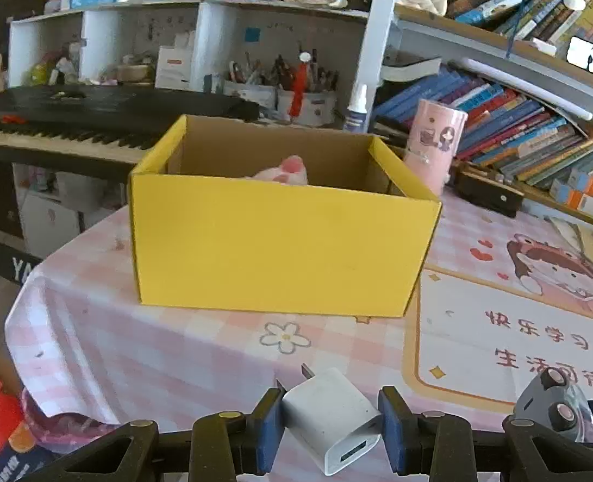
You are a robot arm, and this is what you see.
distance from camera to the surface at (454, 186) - 747 millimeters
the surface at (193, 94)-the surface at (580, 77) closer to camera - the surface at (580, 77)
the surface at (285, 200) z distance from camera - 292 millimeters
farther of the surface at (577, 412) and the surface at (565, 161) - the surface at (565, 161)
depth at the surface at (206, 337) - 306 millimeters
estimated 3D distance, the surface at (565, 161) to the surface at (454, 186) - 288 millimeters
